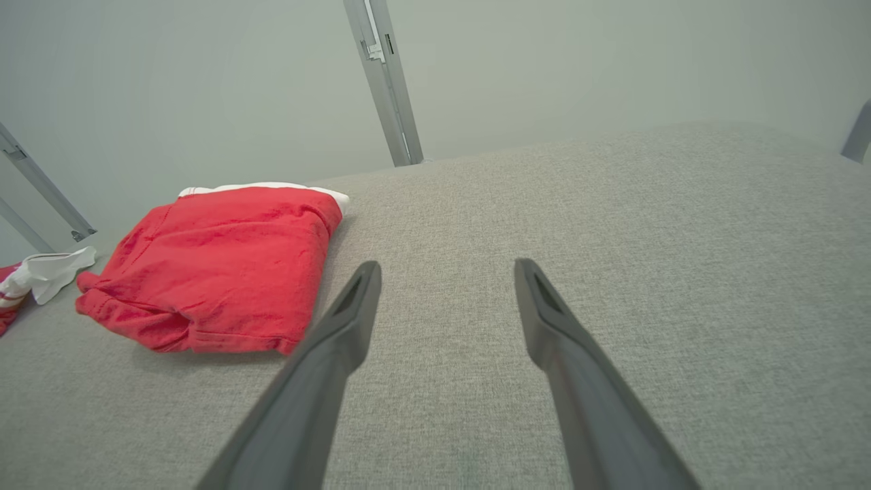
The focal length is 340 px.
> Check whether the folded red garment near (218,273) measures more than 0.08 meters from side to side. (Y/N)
Y
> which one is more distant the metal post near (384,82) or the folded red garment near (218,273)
The more distant is the metal post.
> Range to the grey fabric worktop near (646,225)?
It's 25.3 centimeters away.
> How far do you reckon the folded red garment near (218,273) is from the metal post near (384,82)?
~58.7 centimeters
